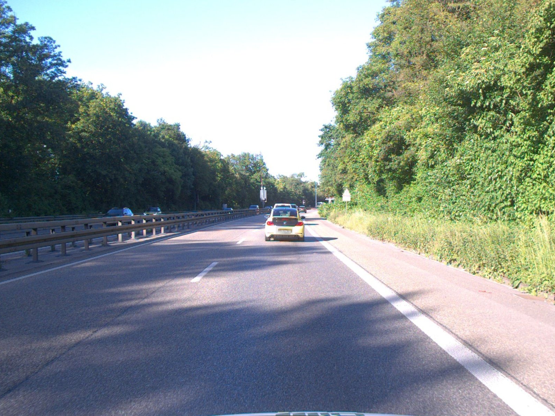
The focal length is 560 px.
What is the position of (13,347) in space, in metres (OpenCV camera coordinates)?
(-2.84, 1.43, 6.09)

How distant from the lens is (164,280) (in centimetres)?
1151

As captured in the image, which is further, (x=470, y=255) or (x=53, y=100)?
(x=53, y=100)

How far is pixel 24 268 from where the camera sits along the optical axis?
1334 centimetres

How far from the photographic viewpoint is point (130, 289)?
10113mm

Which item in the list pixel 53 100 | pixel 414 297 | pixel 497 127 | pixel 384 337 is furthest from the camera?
pixel 53 100

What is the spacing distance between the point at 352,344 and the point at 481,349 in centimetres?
140

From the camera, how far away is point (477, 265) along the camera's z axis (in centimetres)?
1382

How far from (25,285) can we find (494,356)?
8344mm

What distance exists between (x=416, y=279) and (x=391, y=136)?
23251 millimetres

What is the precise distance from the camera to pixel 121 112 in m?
67.2

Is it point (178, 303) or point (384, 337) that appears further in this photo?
point (178, 303)

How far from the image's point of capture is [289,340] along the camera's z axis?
6.40 meters

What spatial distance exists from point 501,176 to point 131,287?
14.5 meters

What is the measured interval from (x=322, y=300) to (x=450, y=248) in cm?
820

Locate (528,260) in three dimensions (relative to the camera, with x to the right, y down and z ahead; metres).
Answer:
(5.17, 1.03, 11.41)

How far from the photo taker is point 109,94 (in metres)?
65.5

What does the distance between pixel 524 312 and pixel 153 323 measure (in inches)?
212

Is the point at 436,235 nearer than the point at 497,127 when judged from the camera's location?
Yes

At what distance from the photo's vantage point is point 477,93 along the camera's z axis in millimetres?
20210

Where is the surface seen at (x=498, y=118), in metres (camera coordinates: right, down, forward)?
(7.81, -3.01, 19.62)

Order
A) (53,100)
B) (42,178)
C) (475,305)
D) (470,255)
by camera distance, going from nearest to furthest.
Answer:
1. (475,305)
2. (470,255)
3. (53,100)
4. (42,178)

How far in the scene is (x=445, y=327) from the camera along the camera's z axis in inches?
285
